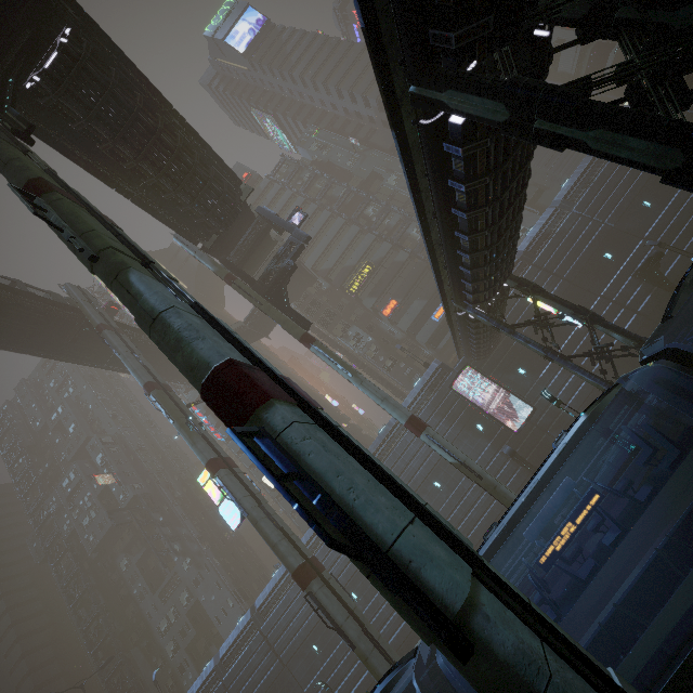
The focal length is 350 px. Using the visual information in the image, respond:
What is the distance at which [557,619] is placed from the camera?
6863mm

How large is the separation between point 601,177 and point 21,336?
54.0 metres

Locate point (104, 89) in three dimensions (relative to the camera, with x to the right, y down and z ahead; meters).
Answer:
(-11.27, -11.98, 16.14)

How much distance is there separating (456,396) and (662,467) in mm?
24336

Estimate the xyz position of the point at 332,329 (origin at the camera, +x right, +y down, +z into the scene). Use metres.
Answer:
(-1.95, -2.42, 49.88)

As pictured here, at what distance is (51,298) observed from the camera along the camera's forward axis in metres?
34.8

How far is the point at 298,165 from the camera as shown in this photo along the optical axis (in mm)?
59875

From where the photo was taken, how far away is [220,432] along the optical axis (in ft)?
174

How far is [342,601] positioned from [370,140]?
6446cm

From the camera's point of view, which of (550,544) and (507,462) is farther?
(507,462)

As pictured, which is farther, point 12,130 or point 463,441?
point 463,441

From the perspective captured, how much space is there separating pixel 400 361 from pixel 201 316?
129 ft

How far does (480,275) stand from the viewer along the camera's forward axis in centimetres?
1505

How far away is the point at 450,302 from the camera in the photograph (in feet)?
65.6

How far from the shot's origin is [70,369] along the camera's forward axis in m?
73.3

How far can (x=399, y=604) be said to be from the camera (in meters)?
3.89

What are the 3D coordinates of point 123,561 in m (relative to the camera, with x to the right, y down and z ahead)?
(-36.36, 35.13, 56.62)

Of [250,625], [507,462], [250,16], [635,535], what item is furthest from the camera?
[250,16]

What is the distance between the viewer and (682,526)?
8.06 metres

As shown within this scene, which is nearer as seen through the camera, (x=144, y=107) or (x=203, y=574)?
(x=144, y=107)

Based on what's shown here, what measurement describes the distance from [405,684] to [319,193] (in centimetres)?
5791

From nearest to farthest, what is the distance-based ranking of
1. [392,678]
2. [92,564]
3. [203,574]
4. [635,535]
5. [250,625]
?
[635,535], [392,678], [250,625], [203,574], [92,564]

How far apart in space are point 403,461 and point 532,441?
10.8 meters
